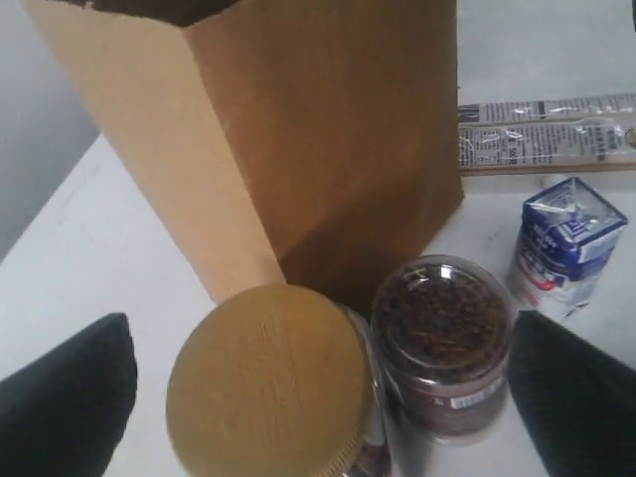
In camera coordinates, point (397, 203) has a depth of 331 mm.
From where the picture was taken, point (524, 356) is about 112 mm away.
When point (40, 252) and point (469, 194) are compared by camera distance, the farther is point (40, 252).
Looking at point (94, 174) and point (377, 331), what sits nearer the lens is point (377, 331).
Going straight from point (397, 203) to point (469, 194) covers 125 mm.
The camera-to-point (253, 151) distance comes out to 207 mm.
